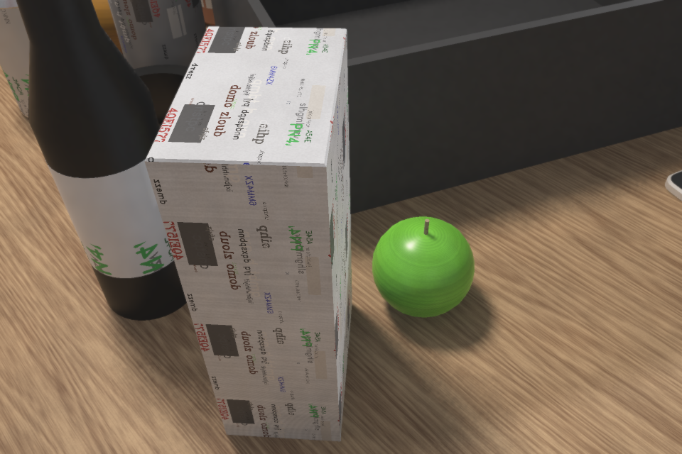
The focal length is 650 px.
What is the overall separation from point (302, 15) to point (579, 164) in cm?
33.0

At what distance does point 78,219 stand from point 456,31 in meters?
0.442

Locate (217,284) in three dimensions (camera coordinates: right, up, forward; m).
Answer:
(-0.049, -0.023, 0.257)

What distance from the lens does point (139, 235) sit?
35.4 centimetres

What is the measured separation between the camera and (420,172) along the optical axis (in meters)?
0.463

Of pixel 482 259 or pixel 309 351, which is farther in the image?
pixel 482 259

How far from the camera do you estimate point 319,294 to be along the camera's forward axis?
0.843 ft

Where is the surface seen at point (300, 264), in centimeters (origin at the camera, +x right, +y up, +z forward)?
(-1.5, -1.4, 24.5)

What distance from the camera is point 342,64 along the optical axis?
10.36 inches

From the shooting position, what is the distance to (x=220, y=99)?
0.240m

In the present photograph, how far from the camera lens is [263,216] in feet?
0.751

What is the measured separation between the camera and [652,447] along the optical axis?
0.334m

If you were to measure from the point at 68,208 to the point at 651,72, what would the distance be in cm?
41.0

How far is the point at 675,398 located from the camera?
35.4cm

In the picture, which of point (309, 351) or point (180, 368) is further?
point (180, 368)

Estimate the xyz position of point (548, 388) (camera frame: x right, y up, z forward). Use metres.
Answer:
(0.116, -0.090, 0.360)

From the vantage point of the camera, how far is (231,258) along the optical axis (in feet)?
0.807

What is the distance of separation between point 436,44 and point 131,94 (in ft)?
0.617

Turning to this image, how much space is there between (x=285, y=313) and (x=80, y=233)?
155mm

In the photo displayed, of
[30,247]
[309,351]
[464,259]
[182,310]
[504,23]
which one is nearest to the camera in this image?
[309,351]

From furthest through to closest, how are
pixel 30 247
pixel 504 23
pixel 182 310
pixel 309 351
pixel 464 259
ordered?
pixel 504 23 → pixel 30 247 → pixel 182 310 → pixel 464 259 → pixel 309 351

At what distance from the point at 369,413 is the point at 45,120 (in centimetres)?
22.2

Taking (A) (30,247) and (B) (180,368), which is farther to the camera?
(A) (30,247)
